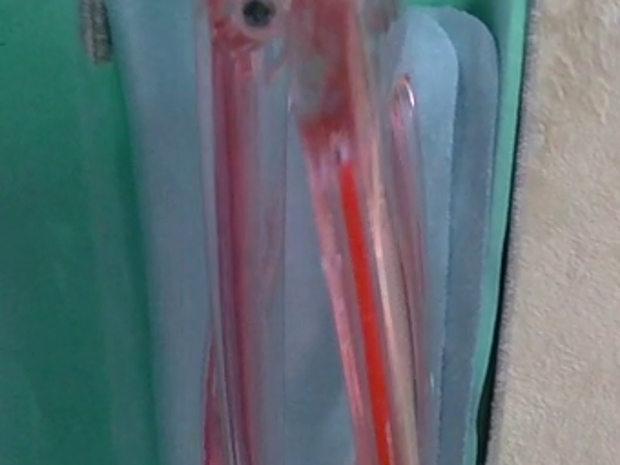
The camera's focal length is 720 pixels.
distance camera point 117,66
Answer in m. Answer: 0.115 m
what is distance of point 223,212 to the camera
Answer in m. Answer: 0.114 m
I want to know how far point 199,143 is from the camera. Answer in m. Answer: 0.114 m
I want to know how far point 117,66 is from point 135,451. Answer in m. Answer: 0.063 m
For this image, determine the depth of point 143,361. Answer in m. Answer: 0.123 m
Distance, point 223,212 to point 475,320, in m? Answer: 0.044 m
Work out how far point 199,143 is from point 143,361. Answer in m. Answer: 0.038 m
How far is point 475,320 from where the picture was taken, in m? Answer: 0.116 m
